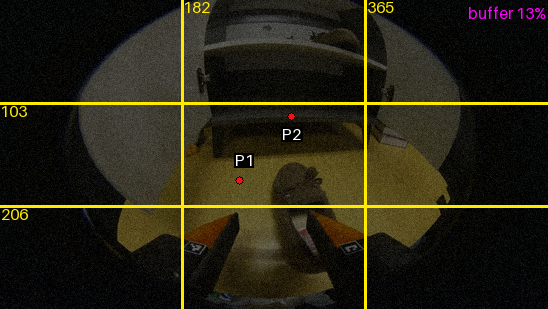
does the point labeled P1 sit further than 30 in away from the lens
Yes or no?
No
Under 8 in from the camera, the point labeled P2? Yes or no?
No
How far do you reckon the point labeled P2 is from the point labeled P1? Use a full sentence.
The straight-line distance between the point labeled P2 and the point labeled P1 is 8.1 in.
